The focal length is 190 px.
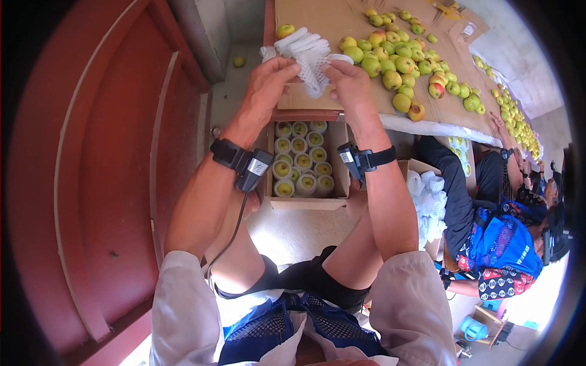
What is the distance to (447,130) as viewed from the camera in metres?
0.47

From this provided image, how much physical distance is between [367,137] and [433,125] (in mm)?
434

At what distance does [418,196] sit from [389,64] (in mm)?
515

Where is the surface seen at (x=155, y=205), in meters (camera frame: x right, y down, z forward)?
(-0.364, 0.043, 0.407)

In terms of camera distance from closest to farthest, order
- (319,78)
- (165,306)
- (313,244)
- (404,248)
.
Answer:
(165,306), (404,248), (319,78), (313,244)

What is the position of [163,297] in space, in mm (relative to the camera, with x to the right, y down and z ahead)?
(-175, 147, 179)

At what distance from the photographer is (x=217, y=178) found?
264 millimetres

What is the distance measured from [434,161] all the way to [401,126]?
37.1 centimetres

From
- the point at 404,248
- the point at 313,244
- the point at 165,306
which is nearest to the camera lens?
the point at 165,306

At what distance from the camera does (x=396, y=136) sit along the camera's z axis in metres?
0.89

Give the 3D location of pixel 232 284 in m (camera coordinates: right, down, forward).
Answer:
(-0.133, 0.215, 0.370)

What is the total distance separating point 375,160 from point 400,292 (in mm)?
208

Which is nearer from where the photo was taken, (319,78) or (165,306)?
(165,306)

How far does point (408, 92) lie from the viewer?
435mm

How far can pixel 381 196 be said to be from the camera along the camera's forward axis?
285 mm

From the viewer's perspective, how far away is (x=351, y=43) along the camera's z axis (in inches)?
16.78

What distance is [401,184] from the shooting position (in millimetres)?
265

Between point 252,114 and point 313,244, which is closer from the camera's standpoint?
point 252,114

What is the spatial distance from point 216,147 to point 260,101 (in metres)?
0.09

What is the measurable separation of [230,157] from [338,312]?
0.34 metres

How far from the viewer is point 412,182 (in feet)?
2.00

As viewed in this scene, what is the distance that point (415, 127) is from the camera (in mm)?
462

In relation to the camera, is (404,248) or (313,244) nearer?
(404,248)
